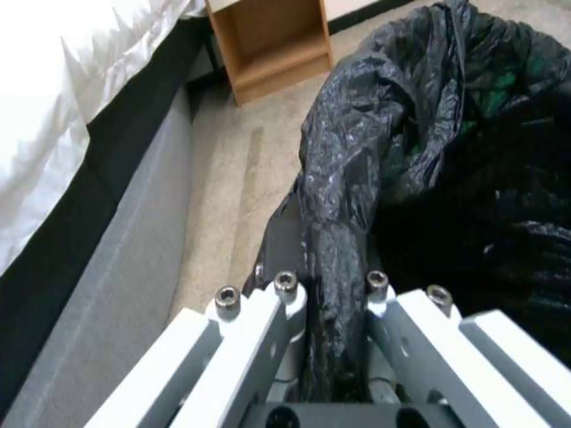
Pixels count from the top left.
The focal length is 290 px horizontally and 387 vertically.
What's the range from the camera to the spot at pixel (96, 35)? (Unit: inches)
18.5 inches.
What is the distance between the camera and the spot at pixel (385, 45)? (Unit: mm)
125 millimeters.
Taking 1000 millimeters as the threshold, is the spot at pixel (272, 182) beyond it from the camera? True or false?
False.
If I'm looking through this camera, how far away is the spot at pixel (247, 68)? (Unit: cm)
117.8 centimeters.
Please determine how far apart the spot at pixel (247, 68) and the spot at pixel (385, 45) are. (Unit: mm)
1141 millimeters.
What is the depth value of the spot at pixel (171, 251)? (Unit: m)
0.644 meters.
